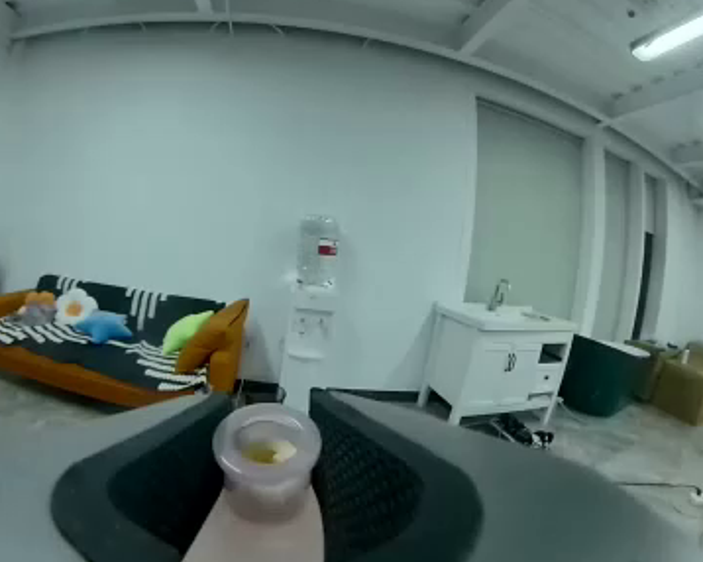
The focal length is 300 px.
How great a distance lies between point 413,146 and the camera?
2.178 m

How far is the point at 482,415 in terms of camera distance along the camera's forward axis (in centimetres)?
207.9

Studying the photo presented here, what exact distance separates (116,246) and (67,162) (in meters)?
0.809

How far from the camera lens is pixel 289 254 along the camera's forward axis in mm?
2016

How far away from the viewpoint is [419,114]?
7.099ft

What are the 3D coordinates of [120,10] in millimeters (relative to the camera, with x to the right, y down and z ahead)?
(-1611, -2032, 1212)

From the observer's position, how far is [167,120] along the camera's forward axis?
1.630 meters

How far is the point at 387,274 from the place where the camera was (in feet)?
7.359

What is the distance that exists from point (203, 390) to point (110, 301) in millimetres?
1068

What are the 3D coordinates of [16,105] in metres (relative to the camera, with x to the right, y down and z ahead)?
(-2.686, -1.419, 1.166)

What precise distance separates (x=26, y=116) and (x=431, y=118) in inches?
132.89

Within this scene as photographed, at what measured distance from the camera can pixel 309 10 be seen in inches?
64.80

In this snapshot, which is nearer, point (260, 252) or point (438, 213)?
point (260, 252)

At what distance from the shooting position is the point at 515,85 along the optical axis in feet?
7.948

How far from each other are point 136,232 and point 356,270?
5.293 ft

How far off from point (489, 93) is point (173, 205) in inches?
111.19

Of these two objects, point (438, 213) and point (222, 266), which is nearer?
point (222, 266)

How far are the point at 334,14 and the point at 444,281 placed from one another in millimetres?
2211

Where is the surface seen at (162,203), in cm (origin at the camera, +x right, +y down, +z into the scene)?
(-129.2, -52.3, 170.8)

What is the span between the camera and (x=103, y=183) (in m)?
1.551

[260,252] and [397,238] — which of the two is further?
[397,238]
